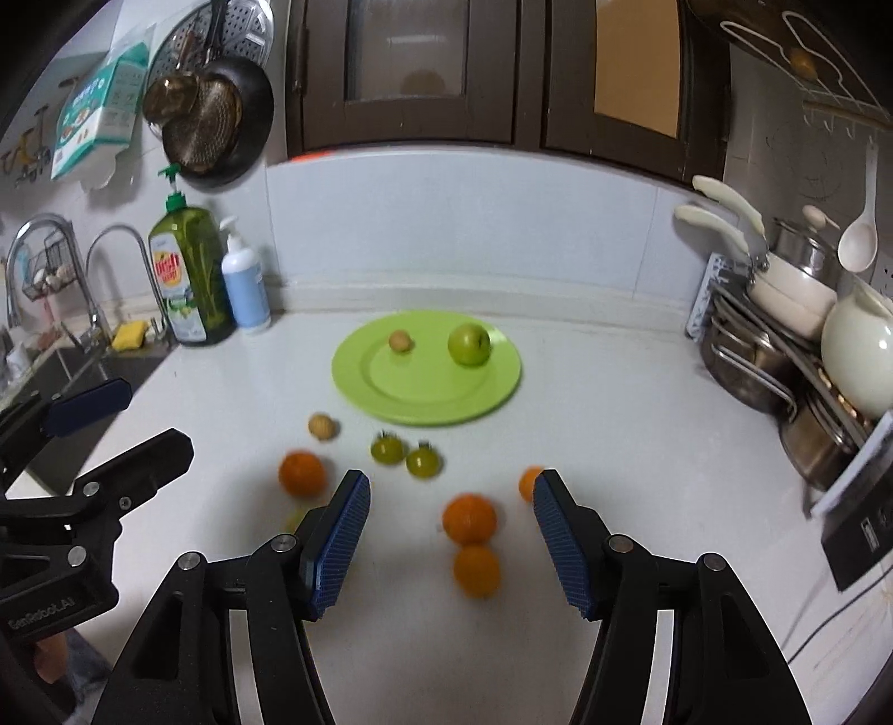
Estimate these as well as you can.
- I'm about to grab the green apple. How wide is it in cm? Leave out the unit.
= 5
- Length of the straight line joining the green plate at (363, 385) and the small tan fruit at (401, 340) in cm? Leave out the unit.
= 8
